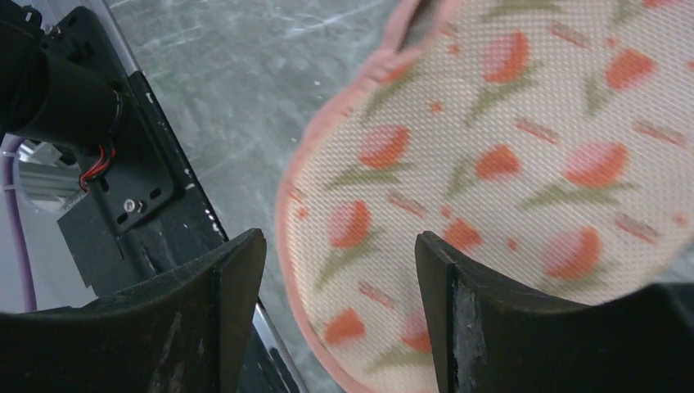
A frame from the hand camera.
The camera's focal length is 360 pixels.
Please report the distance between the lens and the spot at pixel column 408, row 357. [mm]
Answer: 182
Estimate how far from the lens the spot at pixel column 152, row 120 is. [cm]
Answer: 28.6
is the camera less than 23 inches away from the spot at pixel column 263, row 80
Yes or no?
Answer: Yes.
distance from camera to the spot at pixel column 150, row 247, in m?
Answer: 0.273
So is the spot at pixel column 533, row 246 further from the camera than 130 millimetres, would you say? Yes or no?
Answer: Yes.
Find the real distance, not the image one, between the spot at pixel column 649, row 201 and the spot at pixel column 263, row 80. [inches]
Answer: 9.8
